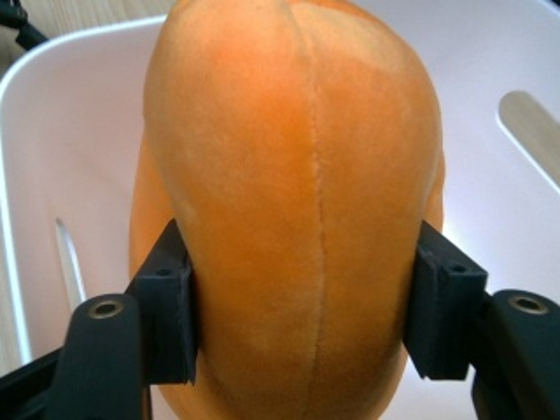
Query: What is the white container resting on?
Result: It is resting on a light wood-look surface.
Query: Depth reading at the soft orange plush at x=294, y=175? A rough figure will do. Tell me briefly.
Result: Looking through the camera, the soft orange plush at x=294, y=175 is about 65 mm away.
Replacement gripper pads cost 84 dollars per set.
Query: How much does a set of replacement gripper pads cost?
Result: 84 dollars
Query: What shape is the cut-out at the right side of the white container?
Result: It is a long slot with a rounded end.
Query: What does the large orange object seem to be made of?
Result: Soft, fuzzy plush fabric
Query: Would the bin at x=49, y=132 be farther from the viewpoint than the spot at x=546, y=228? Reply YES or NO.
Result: NO.
